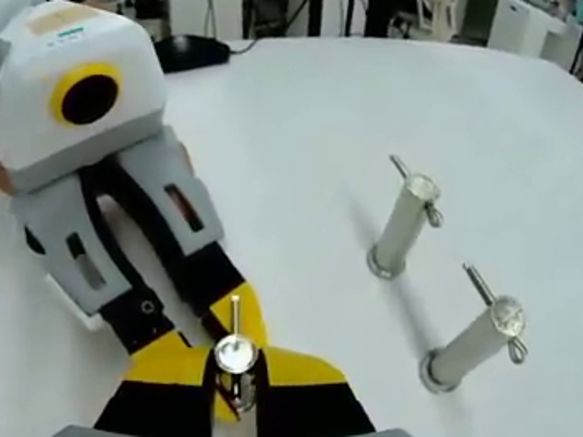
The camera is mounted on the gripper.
Looking at this photo, is point 120,0 or point 376,206 farther from where the picture was taken?
point 120,0
Camera-wise, point 83,226 or point 155,9, which is closer?
point 83,226
Depth of point 87,15 from the viewer (millimetres)?
92 mm
Please tell me the depth of point 499,7 as seen from the camera. Give it in millimetres.
2456 mm
Estimate the distance between the camera and point 178,316. Give it in millimetres.
174 mm
